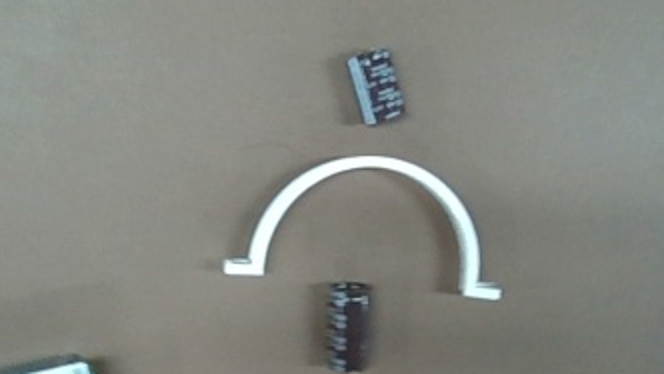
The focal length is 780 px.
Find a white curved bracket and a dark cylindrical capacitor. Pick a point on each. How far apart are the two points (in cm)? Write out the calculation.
White curved bracket: pixel (251, 265), depth ≈ 53.8 cm
Dark cylindrical capacitor: pixel (349, 297), depth ≈ 54.8 cm
Difference across the image ≈ 7.2 cm
Depth difference = 54.8 − 53.8 = 1.0 cm
Straight-line distance = √(difference across the image² + depth difference²) = √(7.2² + 1.0²) = 7.3 cm
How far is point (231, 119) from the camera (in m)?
0.54
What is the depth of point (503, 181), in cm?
57.1
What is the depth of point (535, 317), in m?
0.59
